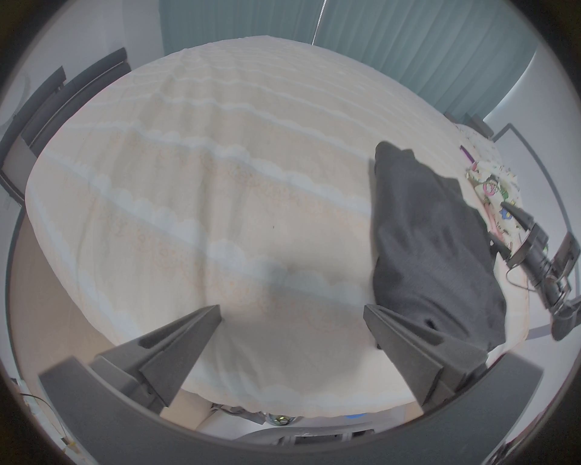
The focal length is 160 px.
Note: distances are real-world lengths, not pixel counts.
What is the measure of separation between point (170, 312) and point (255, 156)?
131 mm

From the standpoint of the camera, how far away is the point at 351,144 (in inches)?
6.43

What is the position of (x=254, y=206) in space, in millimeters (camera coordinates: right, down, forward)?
(-24, -18, 108)

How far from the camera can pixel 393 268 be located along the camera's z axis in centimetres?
9.4

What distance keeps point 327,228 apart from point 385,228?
0.046 m

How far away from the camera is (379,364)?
0.083 m

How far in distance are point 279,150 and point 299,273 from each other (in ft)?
0.354

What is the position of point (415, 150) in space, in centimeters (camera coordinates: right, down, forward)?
(22.4, -14.6, 21.0)

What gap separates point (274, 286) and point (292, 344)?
0.121ft

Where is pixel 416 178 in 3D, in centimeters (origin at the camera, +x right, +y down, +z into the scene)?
(11.7, -5.0, 11.5)

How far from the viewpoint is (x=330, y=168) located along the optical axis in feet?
0.455

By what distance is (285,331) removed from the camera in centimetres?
8.3

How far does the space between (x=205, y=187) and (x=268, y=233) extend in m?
0.059

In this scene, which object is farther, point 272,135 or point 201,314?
point 272,135

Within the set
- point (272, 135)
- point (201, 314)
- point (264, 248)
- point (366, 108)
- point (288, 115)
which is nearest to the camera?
point (201, 314)

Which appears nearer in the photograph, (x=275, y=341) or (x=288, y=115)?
(x=275, y=341)

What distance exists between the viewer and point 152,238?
84mm

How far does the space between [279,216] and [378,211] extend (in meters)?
0.082

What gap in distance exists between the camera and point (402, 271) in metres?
0.091

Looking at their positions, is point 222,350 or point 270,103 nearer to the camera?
point 222,350

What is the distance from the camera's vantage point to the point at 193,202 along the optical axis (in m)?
0.099

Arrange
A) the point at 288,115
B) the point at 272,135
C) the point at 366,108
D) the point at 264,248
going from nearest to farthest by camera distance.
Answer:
1. the point at 264,248
2. the point at 272,135
3. the point at 288,115
4. the point at 366,108

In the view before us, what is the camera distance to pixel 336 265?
0.104m
